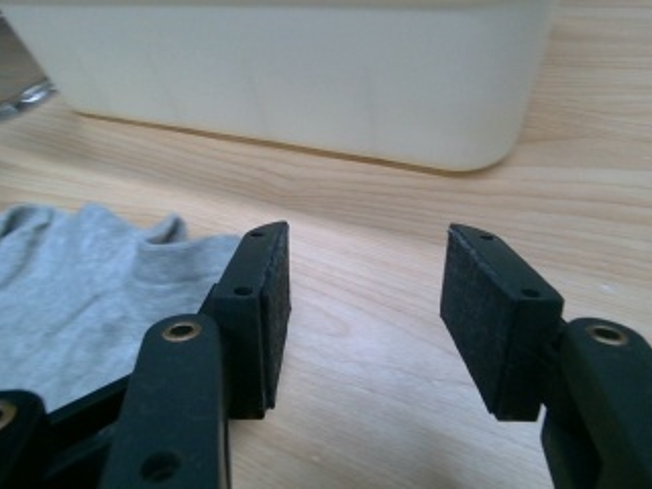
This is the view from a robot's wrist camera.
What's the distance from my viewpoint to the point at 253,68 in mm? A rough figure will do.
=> 192
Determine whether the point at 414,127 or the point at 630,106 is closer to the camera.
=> point at 414,127
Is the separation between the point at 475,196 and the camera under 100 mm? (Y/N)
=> N.
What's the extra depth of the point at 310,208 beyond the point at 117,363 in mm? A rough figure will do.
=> 50
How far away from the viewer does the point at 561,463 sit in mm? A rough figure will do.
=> 63
